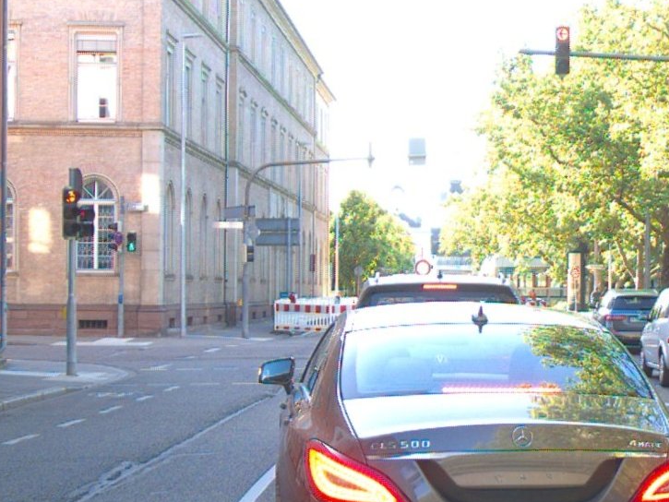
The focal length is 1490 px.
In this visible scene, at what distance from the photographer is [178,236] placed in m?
47.7

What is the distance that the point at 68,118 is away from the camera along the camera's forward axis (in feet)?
149

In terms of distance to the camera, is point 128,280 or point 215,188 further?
point 215,188

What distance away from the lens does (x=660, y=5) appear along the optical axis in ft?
157

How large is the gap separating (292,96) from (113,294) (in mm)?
33087

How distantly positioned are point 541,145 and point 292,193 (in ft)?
44.5

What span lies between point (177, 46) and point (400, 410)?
42.7 metres

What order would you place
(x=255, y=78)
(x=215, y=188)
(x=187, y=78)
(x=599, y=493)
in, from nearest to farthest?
1. (x=599, y=493)
2. (x=187, y=78)
3. (x=215, y=188)
4. (x=255, y=78)

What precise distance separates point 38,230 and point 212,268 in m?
10.2

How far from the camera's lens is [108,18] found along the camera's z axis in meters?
45.3

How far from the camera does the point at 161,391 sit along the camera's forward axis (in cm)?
2315

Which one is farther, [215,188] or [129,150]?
[215,188]

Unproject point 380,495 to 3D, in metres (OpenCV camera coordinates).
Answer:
(0.17, 0.89, 5.67)

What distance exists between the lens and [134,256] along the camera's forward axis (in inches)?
1771

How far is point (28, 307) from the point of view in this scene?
4524cm

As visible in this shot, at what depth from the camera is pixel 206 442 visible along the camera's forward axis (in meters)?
15.5

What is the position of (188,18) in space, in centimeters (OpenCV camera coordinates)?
(-469, -717, 4928)

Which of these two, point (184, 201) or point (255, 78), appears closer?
point (184, 201)

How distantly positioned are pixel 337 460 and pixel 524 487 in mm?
753

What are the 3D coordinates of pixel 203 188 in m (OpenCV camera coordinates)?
(-4.49, -2.05, 52.39)

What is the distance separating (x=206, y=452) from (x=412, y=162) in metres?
34.2

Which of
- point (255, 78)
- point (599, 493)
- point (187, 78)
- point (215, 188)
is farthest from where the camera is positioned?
point (255, 78)

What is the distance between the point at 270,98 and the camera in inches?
2659
